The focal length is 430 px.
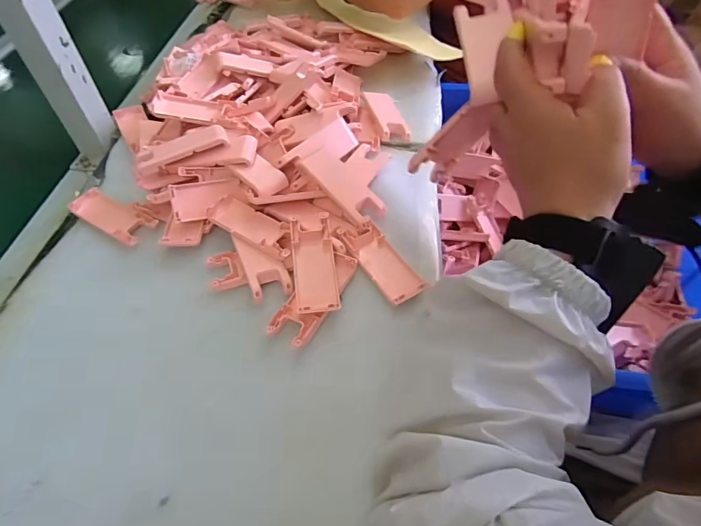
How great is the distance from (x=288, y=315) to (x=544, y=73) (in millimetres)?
264

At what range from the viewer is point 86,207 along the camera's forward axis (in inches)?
18.21

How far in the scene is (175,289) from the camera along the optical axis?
0.407m

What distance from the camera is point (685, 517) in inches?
6.97

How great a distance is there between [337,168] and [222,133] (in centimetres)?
13.2

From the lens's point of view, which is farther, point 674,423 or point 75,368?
point 75,368

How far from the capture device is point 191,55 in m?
0.575

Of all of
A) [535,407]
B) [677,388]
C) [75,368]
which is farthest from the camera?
[75,368]

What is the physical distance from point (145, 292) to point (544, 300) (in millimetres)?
343

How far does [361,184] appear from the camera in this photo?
459 mm

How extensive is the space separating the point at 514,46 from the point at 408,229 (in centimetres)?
19.4

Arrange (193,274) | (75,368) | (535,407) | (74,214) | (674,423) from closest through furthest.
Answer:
(535,407)
(674,423)
(75,368)
(193,274)
(74,214)

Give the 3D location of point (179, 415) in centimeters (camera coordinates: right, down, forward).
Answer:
(-14.3, 12.7, 34.6)

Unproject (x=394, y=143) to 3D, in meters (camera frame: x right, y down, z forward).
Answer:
(0.054, -0.152, 0.545)

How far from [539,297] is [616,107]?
0.387 feet

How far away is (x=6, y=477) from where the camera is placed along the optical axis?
0.289 metres

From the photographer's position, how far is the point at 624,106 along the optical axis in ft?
0.847

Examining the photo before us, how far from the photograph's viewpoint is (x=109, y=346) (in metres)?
0.368

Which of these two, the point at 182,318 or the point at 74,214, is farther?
the point at 74,214

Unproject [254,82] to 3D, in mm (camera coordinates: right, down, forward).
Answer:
(-134, -248, 577)

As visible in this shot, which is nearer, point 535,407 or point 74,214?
point 535,407

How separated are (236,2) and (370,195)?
2.057 ft

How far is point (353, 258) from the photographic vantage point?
0.418 m
